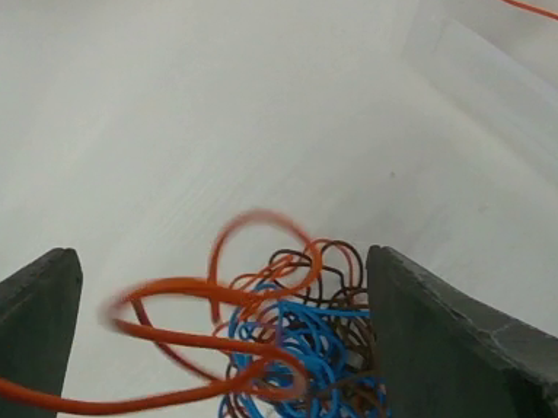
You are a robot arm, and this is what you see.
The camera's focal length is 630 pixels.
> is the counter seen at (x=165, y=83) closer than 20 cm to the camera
No
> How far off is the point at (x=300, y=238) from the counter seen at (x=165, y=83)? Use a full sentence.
distance from the counter seen at (x=165, y=83) to the point at (x=300, y=238) is roughly 140 mm
